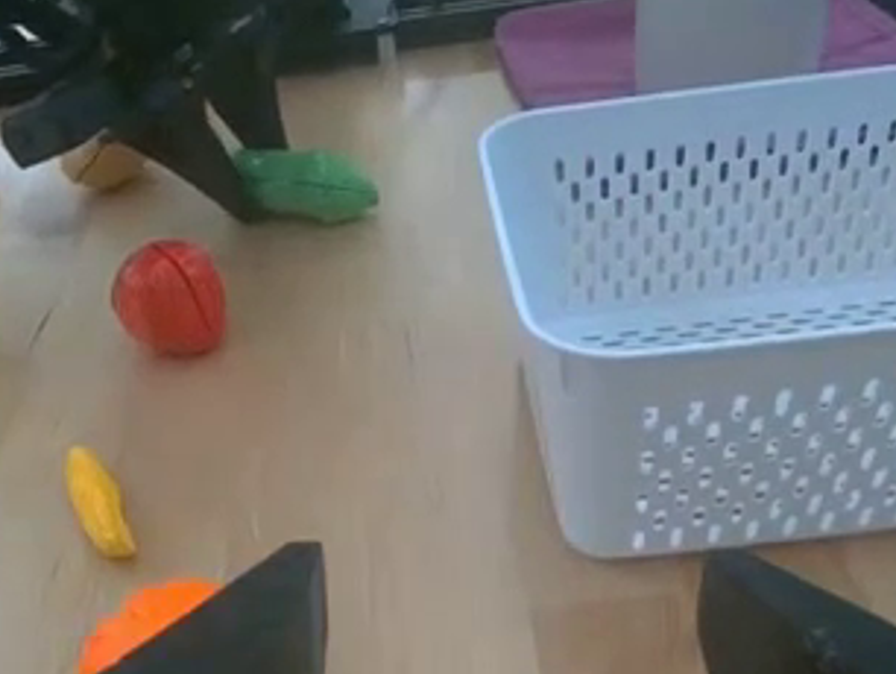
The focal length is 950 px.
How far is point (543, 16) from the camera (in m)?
0.624
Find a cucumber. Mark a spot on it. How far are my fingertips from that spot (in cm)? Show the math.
Where the fingertips would meet: at (513, 617), depth ≈ 10.9 cm
Cucumber: at (300, 183), depth ≈ 46.7 cm
Forward = object depth − fingertip depth = 46.7 − 10.9 = 35.8 cm
Right of the fingertips ≈ -7.0 cm
Down from the fingertips ≈ -15.2 cm
Total distance = √(forward² + right² + down²) = √(35.8² + (-7.0)² + (-15.2)²) = 39.5 cm
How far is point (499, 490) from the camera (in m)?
0.326
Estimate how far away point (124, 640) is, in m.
0.250
